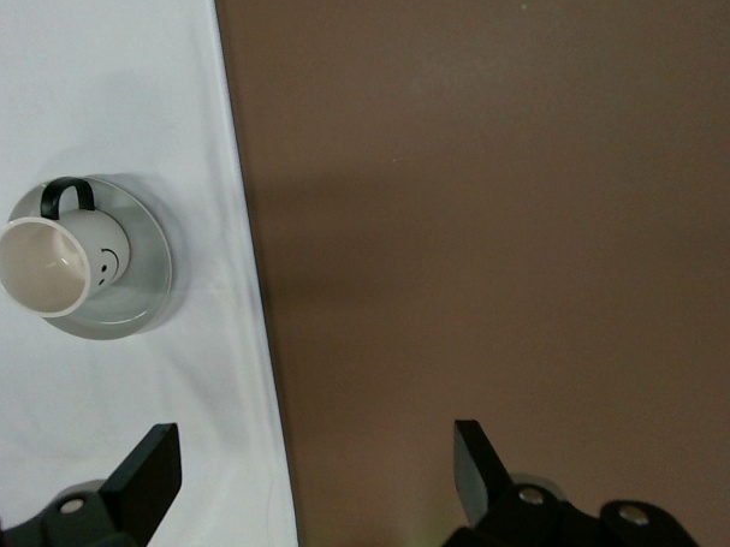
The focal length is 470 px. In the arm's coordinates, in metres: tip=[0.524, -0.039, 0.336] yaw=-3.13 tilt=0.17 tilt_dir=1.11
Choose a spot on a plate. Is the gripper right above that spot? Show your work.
Plate: pixel (119, 311)
Going straight down, the gripper lands at: (359, 231)
Gap right in the image ≈ -0.274 m
Gap up in the image ≈ -0.094 m
Image right, in the arm's axes = (cos(yaw), sin(yaw)) = (cos(-3.13), sin(-3.13)) = (-1.000, -0.012)
Image up, in the arm's axes = (-sin(yaw), cos(yaw)) = (0.012, -1.000)
Move = gap right × image right + gap up × image up = -0.274 × (-1.000, -0.012) + (-0.094) × (0.012, -1.000) = (0.273, 0.097) m
New position = tip + move = (0.524, -0.039) + (0.273, 0.097) = (0.797, 0.058) m
Length of the move = √(0.273² + 0.097²) = 0.290 m
Lined up (within 0.02 m)? 0.290 ≥ 0.02, so no
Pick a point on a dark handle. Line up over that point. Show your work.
Dark handle: pixel (52, 192)
Going straight down, the gripper lands at: (359, 231)
Gap right in the image ≈ -0.278 m
Gap up in the image ≈ 0.050 m
Image right, in the arm's axes = (cos(yaw), sin(yaw)) = (cos(-3.13), sin(-3.13)) = (-1.000, -0.012)
Image up, in the arm's axes = (-sin(yaw), cos(yaw)) = (0.012, -1.000)
Move = gap right × image right + gap up × image up = -0.278 × (-1.000, -0.012) + 0.050 × (0.012, -1.000) = (0.279, -0.047) m
New position = tip + move = (0.524, -0.039) + (0.279, -0.047) = (0.803, -0.086) m
Length of the move = √(0.279² + (-0.047)²) = 0.283 m
Lined up before moving (within 0.02 m)? 0.283 ≥ 0.02, so no
